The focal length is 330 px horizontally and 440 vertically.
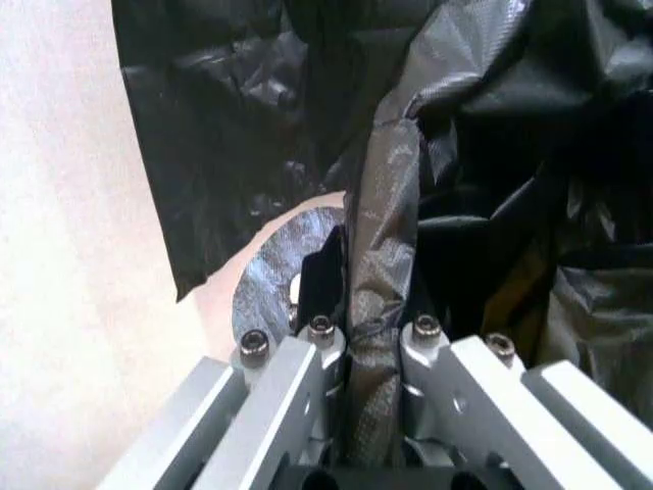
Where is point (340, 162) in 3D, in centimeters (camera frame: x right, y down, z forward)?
(1.7, -6.8, 35.5)

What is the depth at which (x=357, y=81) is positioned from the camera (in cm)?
31.6

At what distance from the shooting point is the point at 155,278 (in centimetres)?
32.3

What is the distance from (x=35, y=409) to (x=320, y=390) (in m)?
0.37

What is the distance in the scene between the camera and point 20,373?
0.30 meters

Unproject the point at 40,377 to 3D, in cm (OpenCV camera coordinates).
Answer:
(-26.5, 9.0, 30.8)

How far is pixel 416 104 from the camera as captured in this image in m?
0.11

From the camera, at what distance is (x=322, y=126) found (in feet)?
1.08

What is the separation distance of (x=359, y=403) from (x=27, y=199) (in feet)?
0.97

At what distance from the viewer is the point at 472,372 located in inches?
2.82

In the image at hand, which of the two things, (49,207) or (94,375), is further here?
(94,375)

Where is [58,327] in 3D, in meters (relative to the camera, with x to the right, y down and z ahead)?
(-0.241, 0.054, 0.299)

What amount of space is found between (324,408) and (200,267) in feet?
0.65

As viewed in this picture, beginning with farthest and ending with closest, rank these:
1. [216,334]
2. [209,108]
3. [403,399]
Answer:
1. [216,334]
2. [209,108]
3. [403,399]

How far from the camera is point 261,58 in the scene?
10.35 inches

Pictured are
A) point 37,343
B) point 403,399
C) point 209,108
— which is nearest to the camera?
point 403,399

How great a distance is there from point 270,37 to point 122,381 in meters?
0.30

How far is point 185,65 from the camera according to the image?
0.21 meters

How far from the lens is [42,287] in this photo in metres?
0.28

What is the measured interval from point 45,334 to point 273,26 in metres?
0.29

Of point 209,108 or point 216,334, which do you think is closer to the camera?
point 209,108

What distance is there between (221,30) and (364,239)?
18.2 cm

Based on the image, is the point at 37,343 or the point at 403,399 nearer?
the point at 403,399
